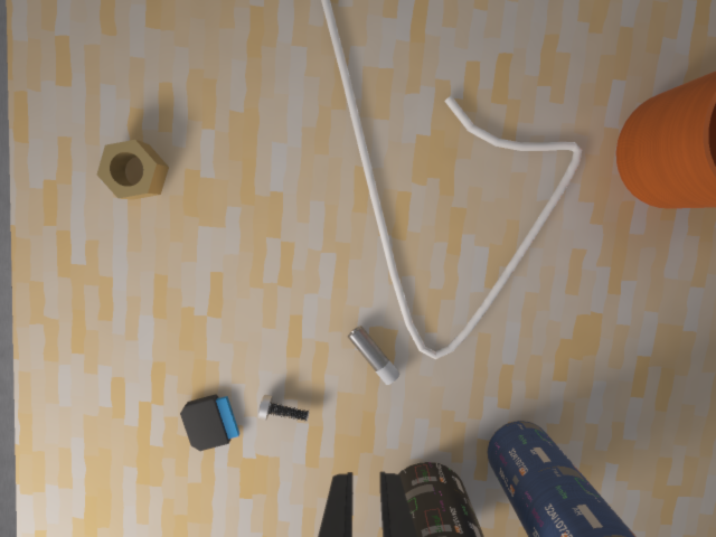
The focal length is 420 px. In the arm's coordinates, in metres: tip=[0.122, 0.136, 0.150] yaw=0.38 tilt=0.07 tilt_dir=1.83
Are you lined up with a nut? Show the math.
Nut: pixel (119, 163)
Spot straight below the gripper: (360, 290)
Offset right in the image ≈ -0.178 m
Offset up in the image ≈ 0.101 m
Image right, in the arm's axes = (cos(yaw), sin(yaw)) = (cos(0.38), sin(0.38)) = (0.929, 0.371)
Image up, in the arm's axes = (-sin(yaw), cos(yaw)) = (-0.371, 0.929)
Move = offset right × image right + offset up × image up = -0.178 × (0.929, 0.371) + 0.101 × (-0.371, 0.929) = (-0.203, 0.028) m
Goal = tip + move = (0.122, 0.136) + (-0.203, 0.028) = (-0.081, 0.164) m
Length of the move = √((-0.203)² + 0.028²) = 0.205 m
Lined up (within 0.02 m)? 0.205 ≥ 0.02, so no
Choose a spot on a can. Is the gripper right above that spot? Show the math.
Can: pixel (548, 487)
Spot straight below the gripper: (360, 290)
Offset right in the image ≈ 0.116 m
Offset up in the image ≈ -0.112 m
Image right, in the arm's axes = (cos(yaw), sin(yaw)) = (cos(0.38), sin(0.38)) = (0.929, 0.371)
Image up, in the arm's axes = (-sin(yaw), cos(yaw)) = (-0.371, 0.929)
Move = offset right × image right + offset up × image up = 0.116 × (0.929, 0.371) + (-0.112) × (-0.371, 0.929) = (0.149, -0.061) m
Goal = tip + move = (0.122, 0.136) + (0.149, -0.061) = (0.271, 0.075) m
Length of the move = √(0.149² + (-0.061)²) = 0.161 m
Lined up (within 0.02 m)? 0.161 ≥ 0.02, so no
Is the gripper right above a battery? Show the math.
Battery: pixel (374, 355)
Spot straight below the gripper: (360, 290)
Offset right in the image ≈ 0.010 m
Offset up in the image ≈ -0.048 m
Image right, in the arm's axes = (cos(yaw), sin(yaw)) = (cos(0.38), sin(0.38)) = (0.929, 0.371)
Image up, in the arm's axes = (-sin(yaw), cos(yaw)) = (-0.371, 0.929)
Move = offset right × image right + offset up × image up = 0.010 × (0.929, 0.371) + (-0.048) × (-0.371, 0.929) = (0.027, -0.041) m
Goal = tip + move = (0.122, 0.136) + (0.027, -0.041) = (0.149, 0.095) m
Length of the move = √(0.027² + (-0.041)²) = 0.049 m
Lined up (within 0.02 m)? 0.049 ≥ 0.02, so no
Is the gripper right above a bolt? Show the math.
Bolt: pixel (280, 410)
Spot straight below the gripper: (360, 290)
Offset right in the image ≈ -0.066 m
Offset up in the image ≈ -0.092 m
Image right, in the arm's axes = (cos(yaw), sin(yaw)) = (cos(0.38), sin(0.38)) = (0.929, 0.371)
Image up, in the arm's axes = (-sin(yaw), cos(yaw)) = (-0.371, 0.929)
Move = offset right × image right + offset up × image up = -0.066 × (0.929, 0.371) + (-0.092) × (-0.371, 0.929) = (-0.027, -0.110) m
Goal = tip + move = (0.122, 0.136) + (-0.027, -0.110) = (0.095, 0.026) m
Length of the move = √((-0.027)² + (-0.110)²) = 0.113 m
Lined up (within 0.02 m)? 0.113 ≥ 0.02, so no
